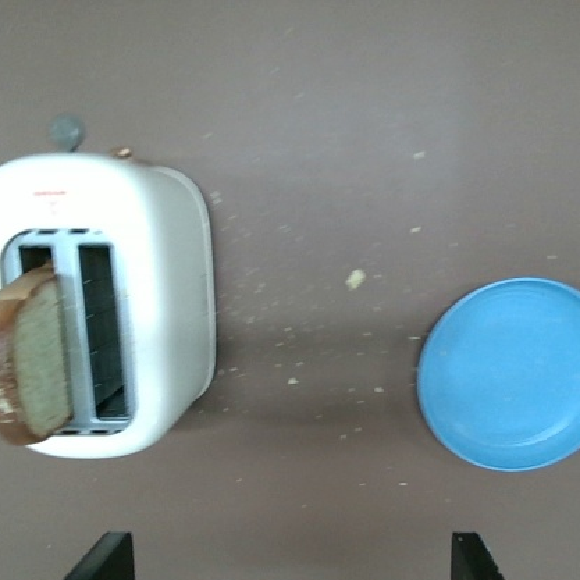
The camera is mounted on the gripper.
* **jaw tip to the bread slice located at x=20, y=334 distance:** 0.252 m.
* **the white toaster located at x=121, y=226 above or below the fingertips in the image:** Above.
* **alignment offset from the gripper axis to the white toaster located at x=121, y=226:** Left 0.132 m, then up 0.122 m.
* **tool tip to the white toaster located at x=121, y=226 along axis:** 0.214 m.
